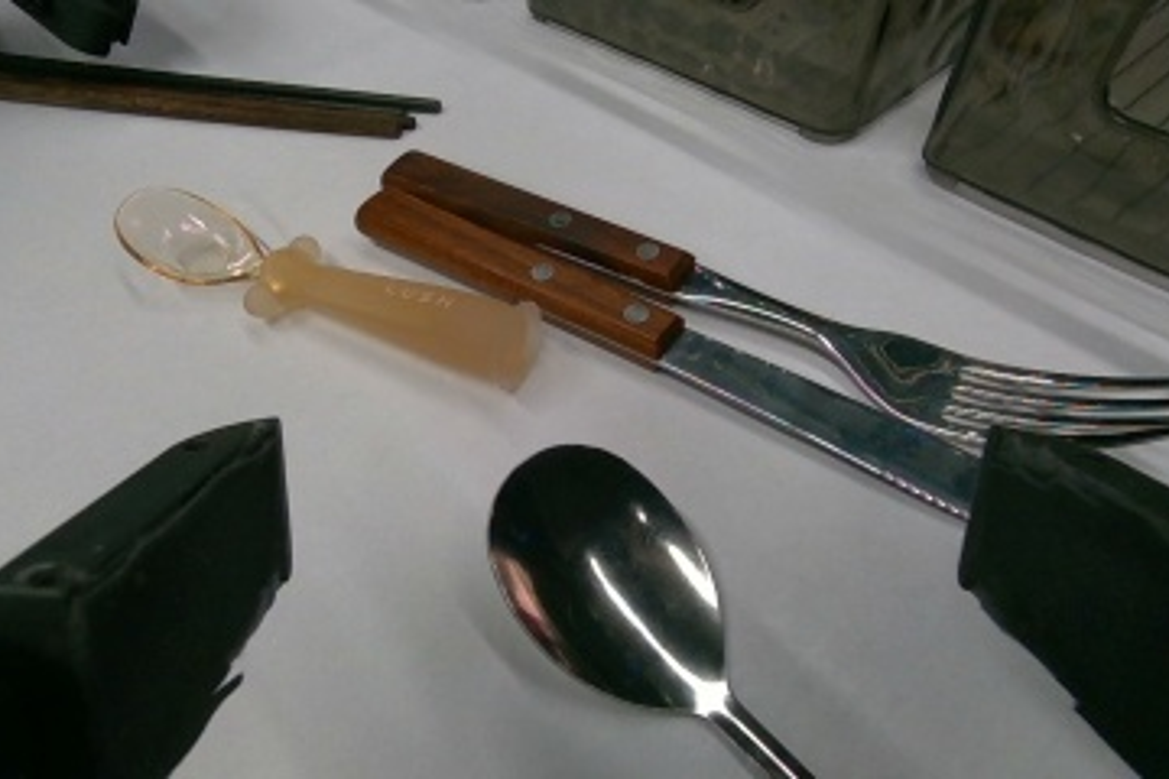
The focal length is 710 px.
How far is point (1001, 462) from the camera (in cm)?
8.0
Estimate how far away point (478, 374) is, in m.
0.17
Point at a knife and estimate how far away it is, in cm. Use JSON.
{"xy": [628, 319], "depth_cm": 16.4}
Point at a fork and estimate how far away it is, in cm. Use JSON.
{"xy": [771, 306], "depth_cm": 16.8}
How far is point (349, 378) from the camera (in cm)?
17.3
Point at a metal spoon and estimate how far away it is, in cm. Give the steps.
Location: (612, 589)
Opposite edges: (585, 684), (717, 579)
Span in the image = sqrt((717 - 585)**2 + (684 - 579)**2) = 169 px
Actual span ~ 3.0 cm
Distance = focal length * actual span / span in the image = 710 * 3.0 / 169 = 12.6 cm
